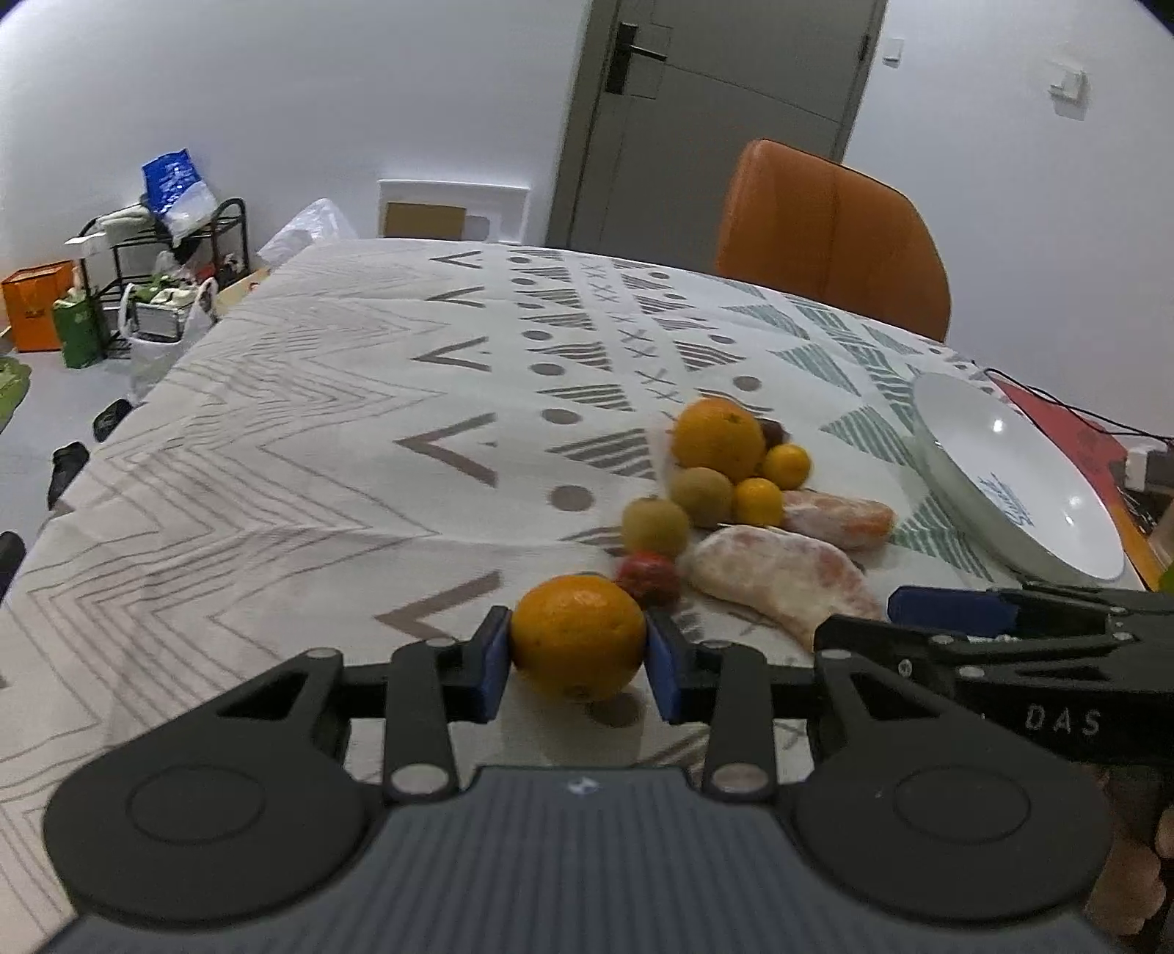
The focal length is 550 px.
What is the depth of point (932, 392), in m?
0.333
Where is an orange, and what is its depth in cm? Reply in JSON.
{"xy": [577, 630], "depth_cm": 13.0}
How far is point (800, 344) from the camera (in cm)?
40.8
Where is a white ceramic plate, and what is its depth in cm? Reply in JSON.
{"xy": [1000, 475], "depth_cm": 32.8}
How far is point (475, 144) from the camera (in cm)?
135.8
